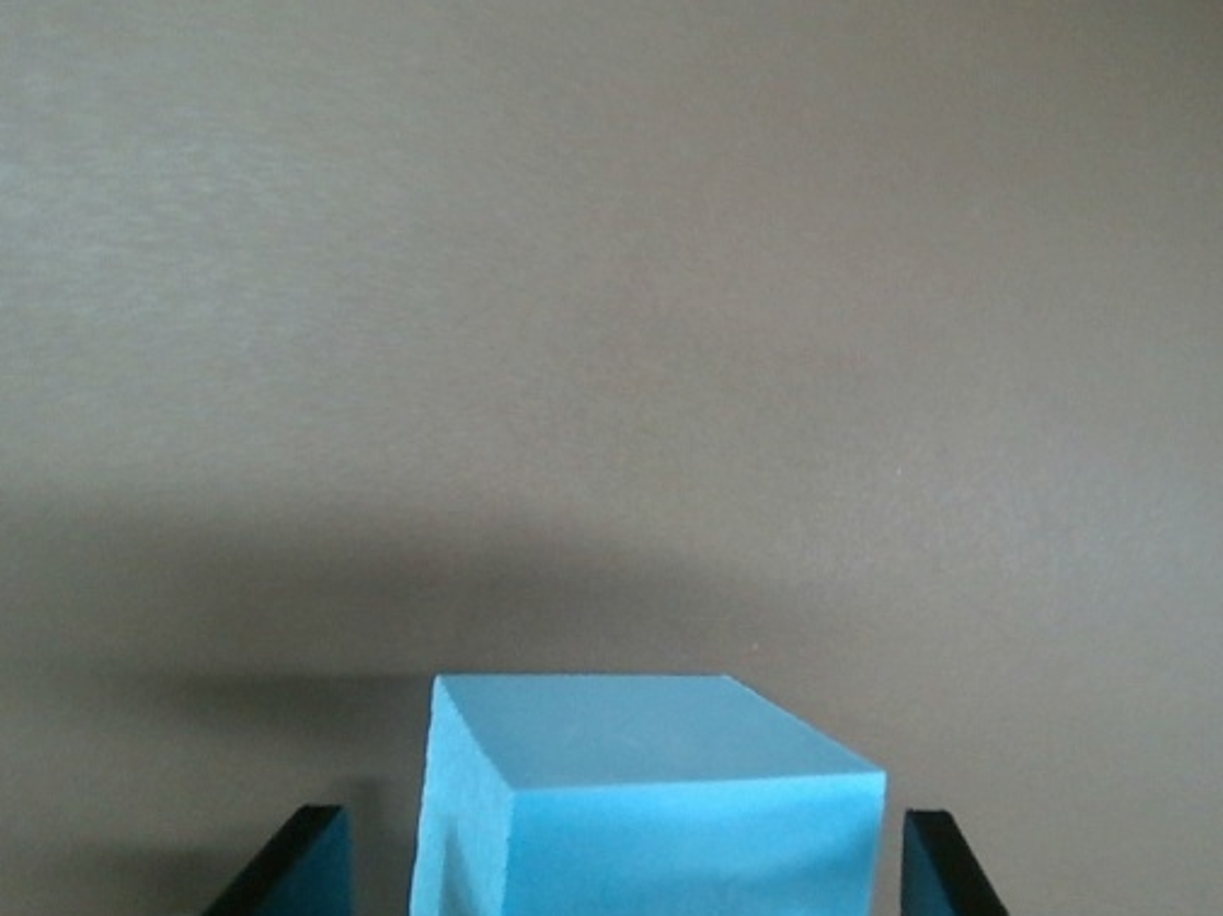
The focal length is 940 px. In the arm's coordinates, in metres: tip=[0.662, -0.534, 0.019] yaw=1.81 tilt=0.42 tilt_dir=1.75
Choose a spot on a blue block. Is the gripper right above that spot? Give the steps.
Blue block: pixel (645, 866)
Where the gripper would land: (629, 828)
Offset right in the image ≈ -0.010 m
Offset up in the image ≈ 0.013 m (as if seen from straight overhead; perspective puts the point's pixel below the landing spot)
Image right, in the arm's axes = (cos(yaw), sin(yaw)) = (cos(1.81), sin(1.81)) = (-0.237, 0.972)
Image up, in the arm's axes = (-sin(yaw), cos(yaw)) = (-0.972, -0.237)
Move = offset right · image right + offset up · image up = -0.010 · (-0.237, 0.972) + 0.013 · (-0.972, -0.237) = (-0.010, -0.013) m
Goal = tip + move = (0.662, -0.534) + (-0.010, -0.013) = (0.652, -0.547) m
Distance to move = √((-0.010)² + (-0.013)²) = 0.016 m
Lined up (within 0.02 m)? 0.016 < 0.02, so yes
